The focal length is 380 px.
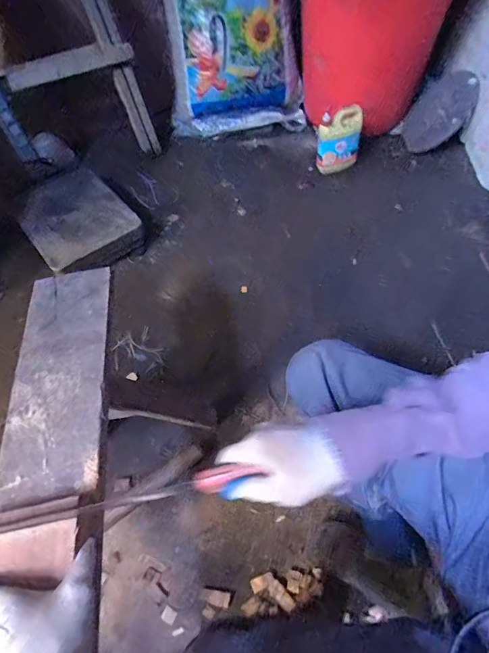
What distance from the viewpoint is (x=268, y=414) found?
3.225ft

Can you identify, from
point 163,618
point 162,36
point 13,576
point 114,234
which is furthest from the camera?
point 162,36

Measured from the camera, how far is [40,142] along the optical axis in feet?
4.431

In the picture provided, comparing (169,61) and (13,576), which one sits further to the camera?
(169,61)

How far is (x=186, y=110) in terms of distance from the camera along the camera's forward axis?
1587 millimetres

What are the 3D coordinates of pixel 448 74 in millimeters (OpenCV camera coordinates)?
(623, -767, 1173)

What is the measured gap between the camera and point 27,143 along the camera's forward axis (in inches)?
52.17

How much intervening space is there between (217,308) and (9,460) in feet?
2.385

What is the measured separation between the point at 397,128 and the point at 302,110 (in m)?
0.466

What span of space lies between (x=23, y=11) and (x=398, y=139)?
1.374 meters

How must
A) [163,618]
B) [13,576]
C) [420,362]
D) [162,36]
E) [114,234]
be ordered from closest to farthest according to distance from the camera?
[13,576] → [163,618] → [420,362] → [114,234] → [162,36]

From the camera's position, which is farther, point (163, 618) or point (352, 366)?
point (163, 618)

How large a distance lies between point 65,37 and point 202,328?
3.874 feet

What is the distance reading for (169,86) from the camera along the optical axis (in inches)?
60.98

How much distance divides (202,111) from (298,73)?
43.3 cm

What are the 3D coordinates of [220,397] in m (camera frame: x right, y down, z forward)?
(-0.062, 0.185, 0.996)

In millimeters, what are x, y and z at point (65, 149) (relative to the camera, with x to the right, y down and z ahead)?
(-656, -651, 1413)

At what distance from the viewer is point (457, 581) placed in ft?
1.434

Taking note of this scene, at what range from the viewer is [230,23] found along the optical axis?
1392 millimetres

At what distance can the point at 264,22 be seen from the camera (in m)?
1.397

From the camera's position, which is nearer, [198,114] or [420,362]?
[420,362]

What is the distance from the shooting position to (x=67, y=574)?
372 millimetres

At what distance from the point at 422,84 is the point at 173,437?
1.277m
